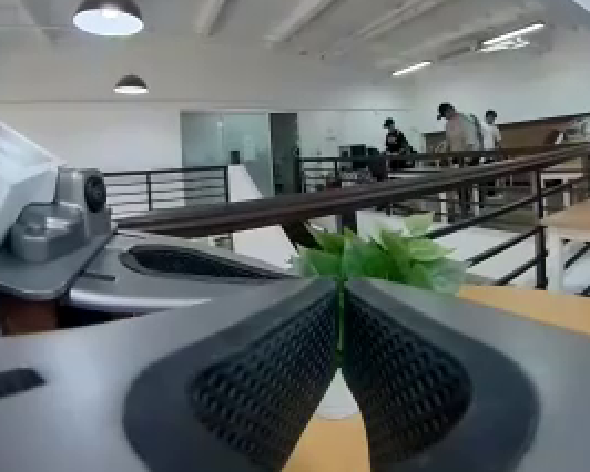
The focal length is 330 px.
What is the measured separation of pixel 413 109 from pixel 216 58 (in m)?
3.936

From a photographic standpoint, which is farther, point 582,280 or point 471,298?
point 582,280

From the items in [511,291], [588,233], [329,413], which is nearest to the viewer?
[329,413]

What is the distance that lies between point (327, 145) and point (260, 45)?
2491 millimetres

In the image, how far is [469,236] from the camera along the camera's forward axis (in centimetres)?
339.8

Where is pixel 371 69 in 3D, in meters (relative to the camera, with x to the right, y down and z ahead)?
(1.470, -3.199, 5.845)

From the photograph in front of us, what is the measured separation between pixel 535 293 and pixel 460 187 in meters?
0.711

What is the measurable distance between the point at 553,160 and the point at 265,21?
18.159 feet

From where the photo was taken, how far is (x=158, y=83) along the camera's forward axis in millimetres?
5618

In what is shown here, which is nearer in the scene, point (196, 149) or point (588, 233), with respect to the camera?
point (588, 233)

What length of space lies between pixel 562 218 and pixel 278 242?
3382 mm

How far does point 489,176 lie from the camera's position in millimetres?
1368

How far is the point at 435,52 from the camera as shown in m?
4.938

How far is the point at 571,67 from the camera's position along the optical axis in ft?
13.125

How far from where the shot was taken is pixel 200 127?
5927 millimetres

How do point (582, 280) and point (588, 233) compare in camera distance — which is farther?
point (582, 280)

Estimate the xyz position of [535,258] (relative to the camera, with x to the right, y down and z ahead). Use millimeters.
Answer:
(1316, 206, 1647)

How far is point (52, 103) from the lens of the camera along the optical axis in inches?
201.26

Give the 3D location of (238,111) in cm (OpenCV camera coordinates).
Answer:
(-112.7, -228.6, 606.4)

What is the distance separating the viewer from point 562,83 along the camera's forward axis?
4.187 metres

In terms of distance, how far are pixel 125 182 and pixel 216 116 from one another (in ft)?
6.643

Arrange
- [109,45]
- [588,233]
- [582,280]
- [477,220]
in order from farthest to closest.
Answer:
[109,45]
[582,280]
[477,220]
[588,233]

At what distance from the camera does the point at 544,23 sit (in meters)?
3.728
